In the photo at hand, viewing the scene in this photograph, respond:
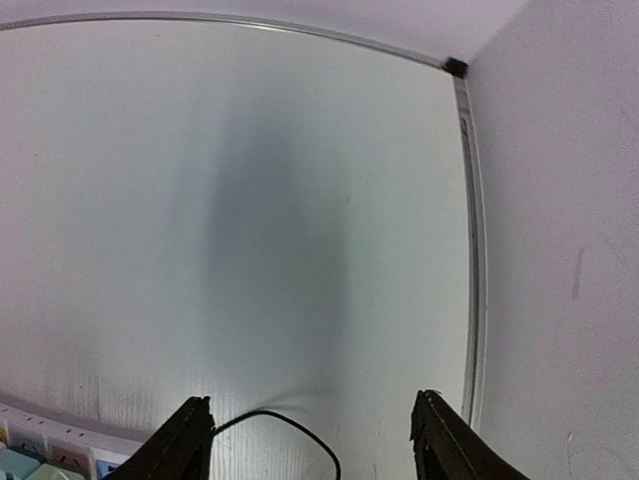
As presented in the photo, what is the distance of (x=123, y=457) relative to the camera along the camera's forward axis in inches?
7.91

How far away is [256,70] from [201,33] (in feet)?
0.28

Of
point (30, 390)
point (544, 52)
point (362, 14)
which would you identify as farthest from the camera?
point (362, 14)

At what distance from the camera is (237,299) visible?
0.913ft

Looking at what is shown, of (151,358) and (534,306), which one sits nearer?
(151,358)

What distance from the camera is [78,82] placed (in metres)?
0.28

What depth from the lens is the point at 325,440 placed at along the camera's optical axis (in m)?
0.27

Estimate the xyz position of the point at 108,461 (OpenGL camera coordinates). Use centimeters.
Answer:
(-15.9, -17.2, -19.7)

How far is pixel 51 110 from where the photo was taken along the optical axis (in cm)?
26.8

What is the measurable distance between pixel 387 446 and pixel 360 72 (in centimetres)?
39.1

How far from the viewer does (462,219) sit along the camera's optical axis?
1.133ft

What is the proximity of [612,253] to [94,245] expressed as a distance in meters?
0.43

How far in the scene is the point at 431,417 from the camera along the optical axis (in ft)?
0.26

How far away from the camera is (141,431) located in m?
0.24

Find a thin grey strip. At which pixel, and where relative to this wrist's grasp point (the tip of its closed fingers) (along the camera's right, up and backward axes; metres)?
[469, 251], offset (0.168, 0.041, -0.246)

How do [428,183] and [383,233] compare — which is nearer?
[383,233]

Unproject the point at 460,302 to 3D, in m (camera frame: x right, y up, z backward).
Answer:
(0.151, -0.063, -0.325)

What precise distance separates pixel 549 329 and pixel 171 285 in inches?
13.40
